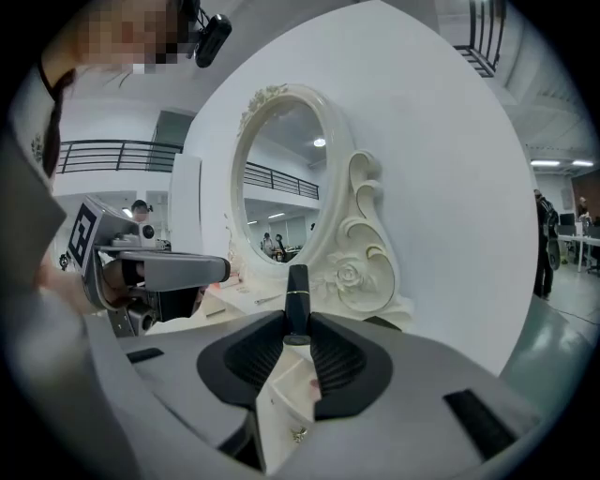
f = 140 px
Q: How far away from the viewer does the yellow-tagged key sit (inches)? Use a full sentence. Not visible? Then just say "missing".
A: missing
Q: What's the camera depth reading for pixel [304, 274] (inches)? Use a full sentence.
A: The depth of pixel [304, 274] is 5.1 in.
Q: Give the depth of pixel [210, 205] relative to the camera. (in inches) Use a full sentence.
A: Relative to the camera, pixel [210, 205] sits at a depth of 34.6 in.
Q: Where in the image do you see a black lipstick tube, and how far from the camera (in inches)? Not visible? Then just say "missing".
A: [297, 298], 4.5 in
